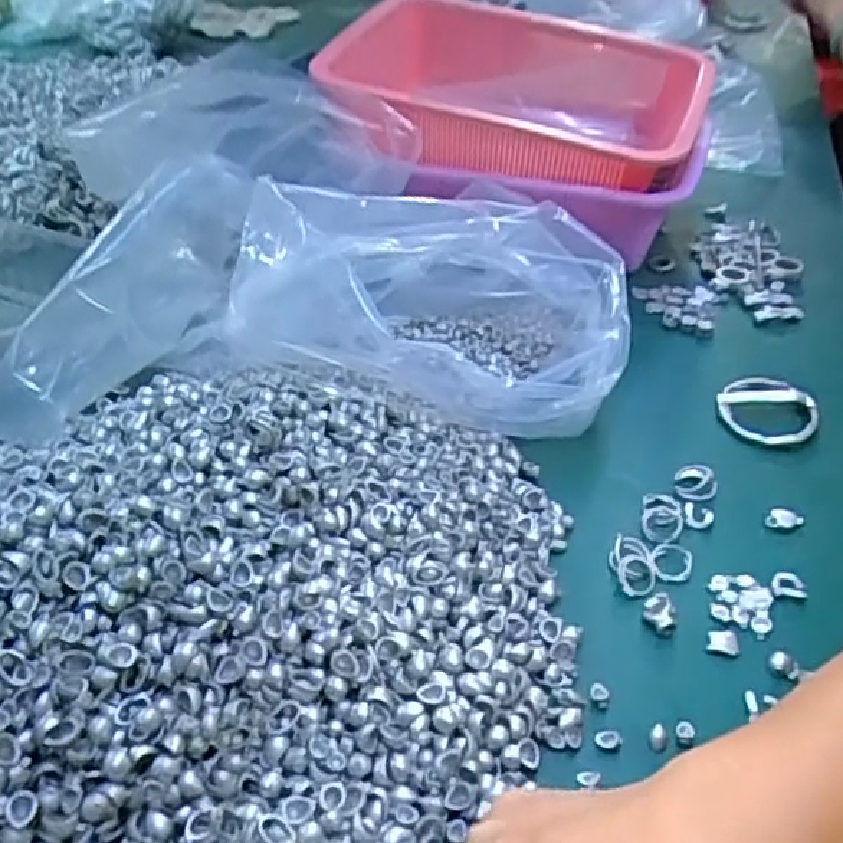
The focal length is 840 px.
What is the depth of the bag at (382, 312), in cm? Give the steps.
Opposite edges: (237, 259), (630, 345)
Actual size ≈ 24.7 cm
Apparent size = √((630 − 237)² + (345 − 259)²) = 402 px
Depth = focal length × actual size / apparent size = 840 × 24.7 / 402 = 51.6 cm
